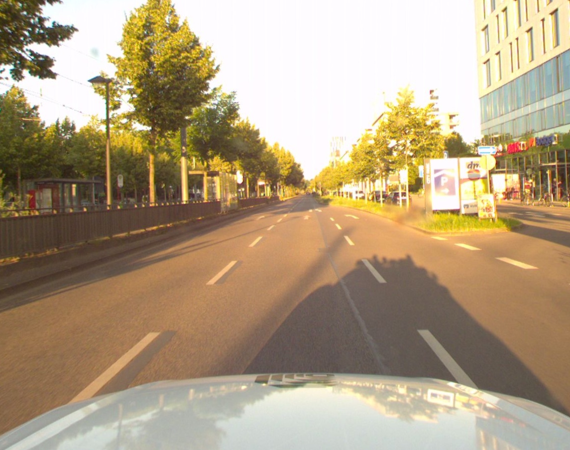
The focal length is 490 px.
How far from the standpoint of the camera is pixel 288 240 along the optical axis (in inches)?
618

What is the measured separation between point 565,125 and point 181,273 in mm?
34629

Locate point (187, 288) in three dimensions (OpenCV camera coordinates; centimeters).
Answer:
(-155, 99, 785)

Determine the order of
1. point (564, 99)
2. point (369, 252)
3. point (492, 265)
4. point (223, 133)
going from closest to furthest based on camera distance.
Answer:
point (492, 265)
point (369, 252)
point (223, 133)
point (564, 99)

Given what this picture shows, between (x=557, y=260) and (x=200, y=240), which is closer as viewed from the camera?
(x=557, y=260)

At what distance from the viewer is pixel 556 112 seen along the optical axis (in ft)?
118

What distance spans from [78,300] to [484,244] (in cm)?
996

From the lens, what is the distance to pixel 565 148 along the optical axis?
114ft

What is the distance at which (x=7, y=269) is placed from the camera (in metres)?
8.66

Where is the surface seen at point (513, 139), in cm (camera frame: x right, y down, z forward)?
(2081, -773, 4386)

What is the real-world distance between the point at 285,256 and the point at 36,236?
539 cm

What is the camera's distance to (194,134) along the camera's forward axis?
27.2 meters

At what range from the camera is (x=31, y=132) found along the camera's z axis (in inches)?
1195

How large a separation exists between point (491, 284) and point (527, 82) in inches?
1541

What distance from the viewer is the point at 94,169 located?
38801 millimetres

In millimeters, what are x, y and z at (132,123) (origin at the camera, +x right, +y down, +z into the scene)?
(-5930, -3926, 18814)

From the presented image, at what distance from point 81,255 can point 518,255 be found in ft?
32.3

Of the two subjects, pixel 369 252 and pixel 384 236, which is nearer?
pixel 369 252

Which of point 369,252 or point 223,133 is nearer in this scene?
point 369,252

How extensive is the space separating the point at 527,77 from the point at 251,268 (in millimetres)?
39428

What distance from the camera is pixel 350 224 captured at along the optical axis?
22.0 metres

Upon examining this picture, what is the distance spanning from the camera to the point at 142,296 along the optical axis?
24.4ft

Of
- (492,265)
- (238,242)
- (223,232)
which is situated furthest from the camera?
(223,232)
